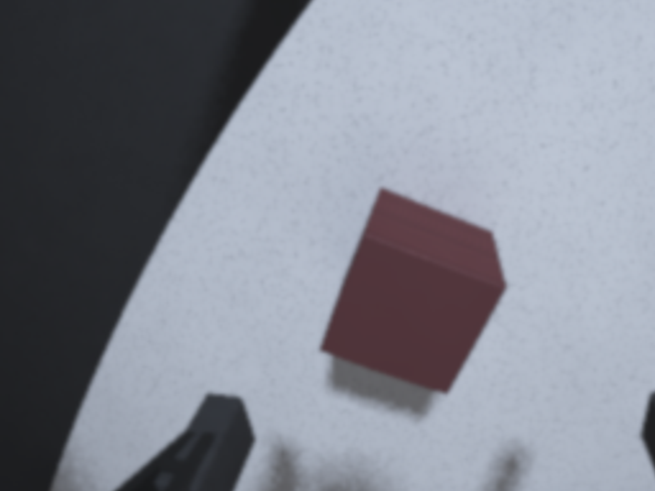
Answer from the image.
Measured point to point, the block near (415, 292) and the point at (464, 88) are 6.7 centimeters apart.
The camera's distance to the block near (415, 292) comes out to 14.3 centimeters.
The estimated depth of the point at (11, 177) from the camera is 111.0 centimeters.
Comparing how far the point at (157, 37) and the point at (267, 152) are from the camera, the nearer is the point at (267, 152).
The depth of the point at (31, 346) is 132.1 centimeters.
